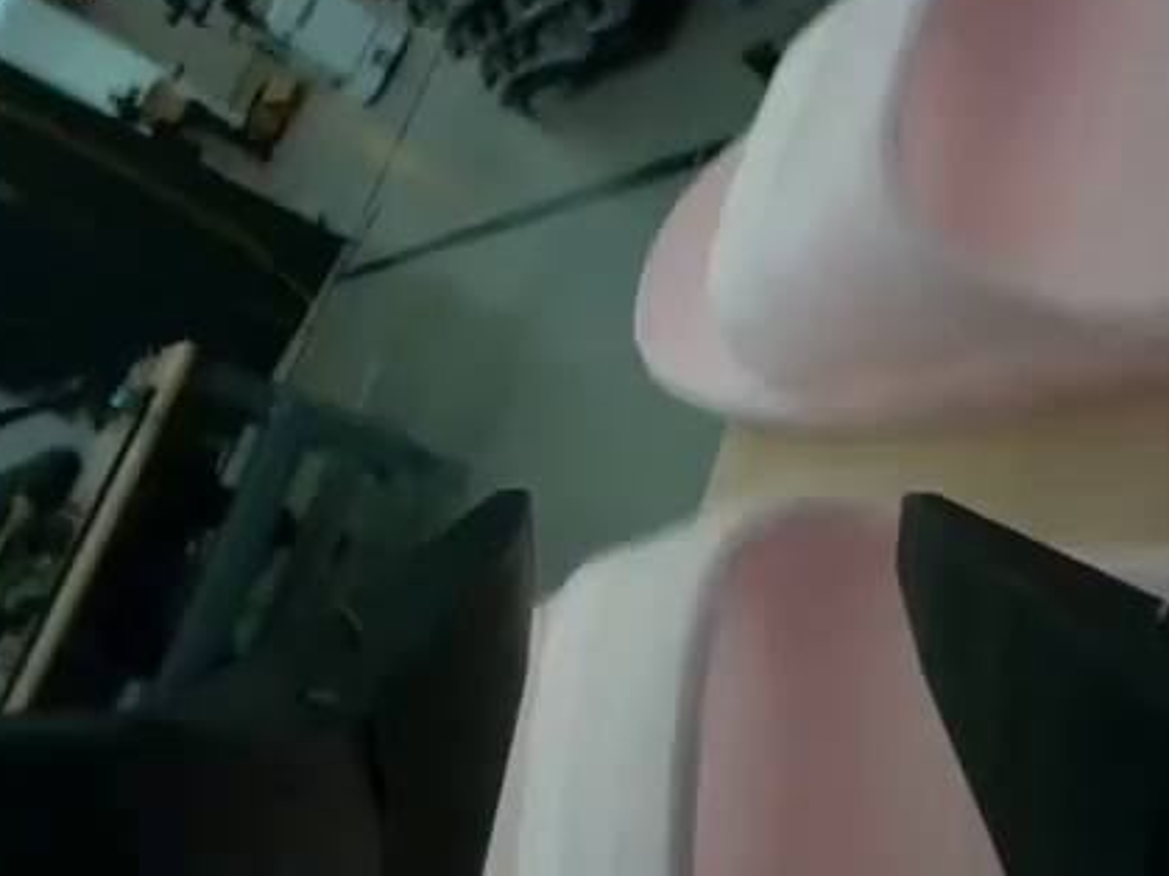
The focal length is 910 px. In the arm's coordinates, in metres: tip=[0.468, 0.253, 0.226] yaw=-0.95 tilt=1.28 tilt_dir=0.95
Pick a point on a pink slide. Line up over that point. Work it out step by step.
Pink slide: at (1122, 160)
Where the gripper would land: (1049, 721)
Offset right in the picture ≈ 0.056 m
Offset up in the picture ≈ 0.066 m
Picture right, in the arm's axes = (cos(yaw), sin(yaw)) = (cos(-0.95), sin(-0.95)) = (0.582, -0.813)
Picture up, in the arm's axes = (-sin(yaw), cos(yaw)) = (0.813, 0.582)
Move = offset right × picture right + offset up × picture up = 0.056 × (0.582, -0.813) + 0.066 × (0.813, 0.582) = (0.086, -0.007) m
Target = tip + move = (0.468, 0.253) + (0.086, -0.007) = (0.554, 0.246) m
Length of the move = √(0.086² + (-0.007)²) = 0.086 m
Lined up before the move (within 0.02 m)? 0.086 ≥ 0.02, so no
